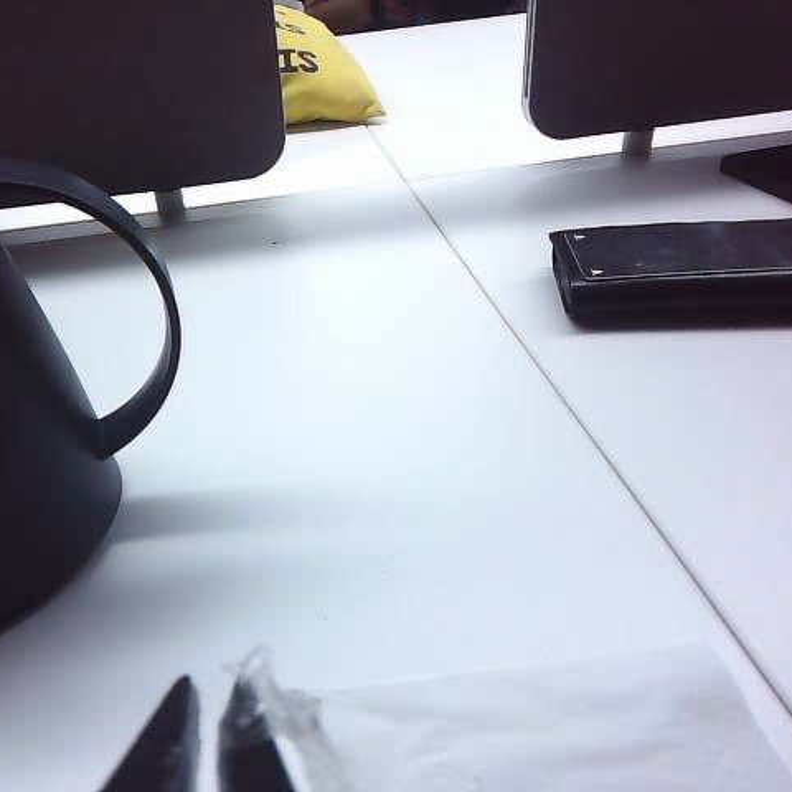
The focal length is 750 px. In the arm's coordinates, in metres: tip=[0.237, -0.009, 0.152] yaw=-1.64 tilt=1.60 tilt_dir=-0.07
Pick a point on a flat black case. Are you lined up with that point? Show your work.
Flat black case: at (680, 269)
Going straight down, the gripper lands: below the picture
Error right in the picture ≈ 0.211 m
Error up in the picture ≈ 0.334 m
Picture right, in the arm's axes = (cos(yaw), sin(yaw)) = (cos(-1.64), sin(-1.64)) = (-0.069, -0.998)
Picture up, in the arm's axes = (-sin(yaw), cos(yaw)) = (0.998, -0.069)
Move = error right * picture right + error up * picture up = 0.211 * (-0.069, -0.998) + 0.334 * (0.998, -0.069) = (0.319, -0.234) m
Target = tip + move = (0.237, -0.009) + (0.319, -0.234) = (0.556, -0.243) m
Length of the move = sqrt(0.319^2 + (-0.234)^2) = 0.396 m
Lined up (within 0.02 m)? 0.396 >= 0.02, so no
